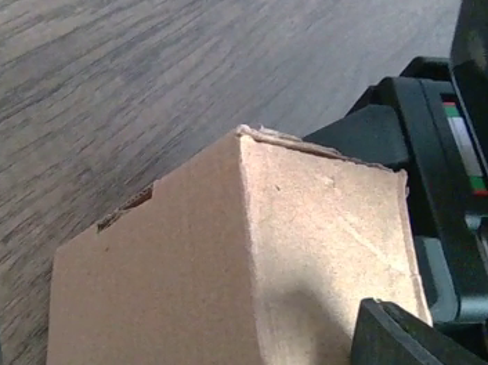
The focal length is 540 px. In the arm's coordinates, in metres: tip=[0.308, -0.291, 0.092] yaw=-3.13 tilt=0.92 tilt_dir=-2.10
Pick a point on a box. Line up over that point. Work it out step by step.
Box: at (205, 304)
Spot straight below the gripper: (24, 330)
Error right in the picture ≈ 0.007 m
Error up in the picture ≈ 0.006 m
Picture right, in the arm's axes = (cos(yaw), sin(yaw)) = (cos(-3.13), sin(-3.13)) = (-1.000, -0.012)
Picture up, in the arm's axes = (-sin(yaw), cos(yaw)) = (0.012, -1.000)
Move = error right * picture right + error up * picture up = 0.007 * (-1.000, -0.012) + 0.006 * (0.012, -1.000) = (-0.007, -0.006) m
Goal = tip + move = (0.308, -0.291) + (-0.007, -0.006) = (0.301, -0.297) m
Distance to move = sqrt((-0.007)^2 + (-0.006)^2) = 0.009 m
Already lined up (within 0.02 m)? 0.009 < 0.02, so yes
